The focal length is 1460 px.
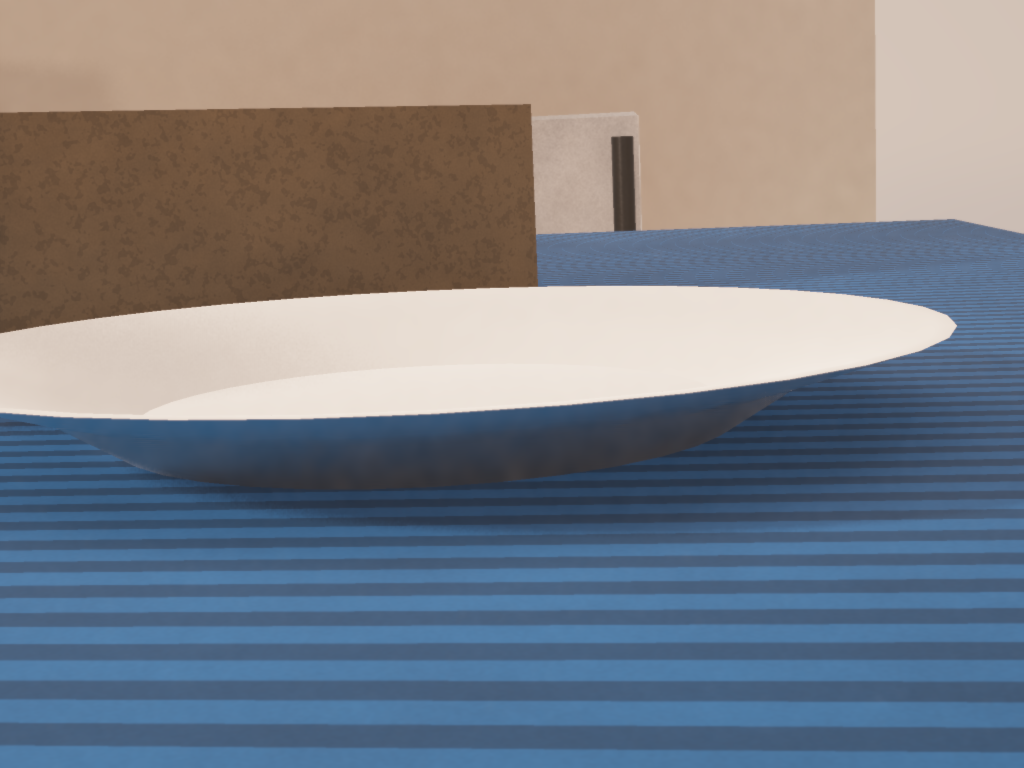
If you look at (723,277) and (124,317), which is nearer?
(124,317)

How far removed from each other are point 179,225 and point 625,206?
4.461 feet

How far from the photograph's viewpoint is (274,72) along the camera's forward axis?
4.247 m

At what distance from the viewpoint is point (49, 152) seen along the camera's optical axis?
1.553 feet

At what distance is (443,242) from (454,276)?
0.045ft

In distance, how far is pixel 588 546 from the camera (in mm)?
194

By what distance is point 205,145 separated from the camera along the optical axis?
50.0 centimetres

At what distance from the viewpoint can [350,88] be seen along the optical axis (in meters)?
4.395

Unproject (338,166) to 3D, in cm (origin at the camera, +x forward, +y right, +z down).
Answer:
(52.5, -6.3, -7.8)

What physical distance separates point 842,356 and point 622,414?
0.077 m

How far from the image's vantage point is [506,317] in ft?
1.223

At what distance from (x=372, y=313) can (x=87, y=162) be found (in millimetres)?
155

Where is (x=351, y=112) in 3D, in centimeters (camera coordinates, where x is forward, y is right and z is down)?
(52.6, -5.8, -9.8)

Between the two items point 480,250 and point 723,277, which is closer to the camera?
point 480,250

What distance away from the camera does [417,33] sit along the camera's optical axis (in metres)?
4.512

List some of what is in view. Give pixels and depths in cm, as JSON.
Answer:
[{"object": "plate", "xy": [439, 373], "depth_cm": 33.8}]

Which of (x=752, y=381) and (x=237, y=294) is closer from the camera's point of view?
(x=752, y=381)

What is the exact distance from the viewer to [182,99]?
409.2 cm
